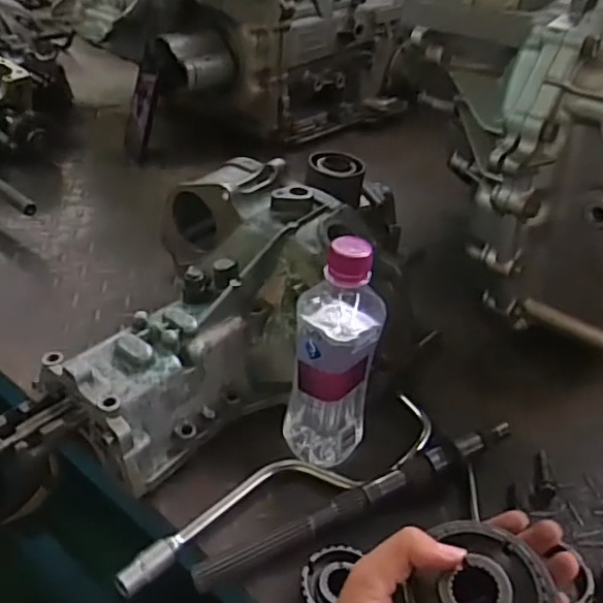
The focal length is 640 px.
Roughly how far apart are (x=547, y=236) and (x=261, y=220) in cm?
26.2

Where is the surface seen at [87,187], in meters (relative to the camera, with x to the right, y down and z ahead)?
(-0.320, -0.171, 0.955)

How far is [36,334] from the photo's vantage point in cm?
64.8

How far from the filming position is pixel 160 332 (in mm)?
529

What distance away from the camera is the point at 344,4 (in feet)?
3.366

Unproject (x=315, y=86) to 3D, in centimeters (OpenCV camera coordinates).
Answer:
(2.3, -35.5, 105.4)

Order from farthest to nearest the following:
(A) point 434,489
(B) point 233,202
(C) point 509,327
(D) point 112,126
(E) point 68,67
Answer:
(E) point 68,67 → (D) point 112,126 → (C) point 509,327 → (B) point 233,202 → (A) point 434,489

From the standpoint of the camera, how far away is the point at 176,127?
1.076 meters

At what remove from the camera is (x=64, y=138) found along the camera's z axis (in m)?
1.053

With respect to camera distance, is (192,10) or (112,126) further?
(112,126)

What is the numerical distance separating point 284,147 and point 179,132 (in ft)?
0.593

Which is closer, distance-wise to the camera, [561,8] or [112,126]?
[561,8]

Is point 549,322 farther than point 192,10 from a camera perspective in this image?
No

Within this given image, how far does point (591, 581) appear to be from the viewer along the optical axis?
18.19 inches

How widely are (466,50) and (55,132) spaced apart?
73.1 cm

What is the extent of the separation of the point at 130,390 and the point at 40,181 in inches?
23.33

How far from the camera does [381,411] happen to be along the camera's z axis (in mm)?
609

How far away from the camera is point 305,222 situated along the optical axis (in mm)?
595

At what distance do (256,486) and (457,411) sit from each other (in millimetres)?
241

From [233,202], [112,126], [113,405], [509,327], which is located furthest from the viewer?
[112,126]

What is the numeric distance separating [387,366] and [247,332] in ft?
0.468

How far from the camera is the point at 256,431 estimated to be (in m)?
0.561

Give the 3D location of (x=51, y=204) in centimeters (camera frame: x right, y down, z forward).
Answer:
(-34.8, -13.4, 88.8)
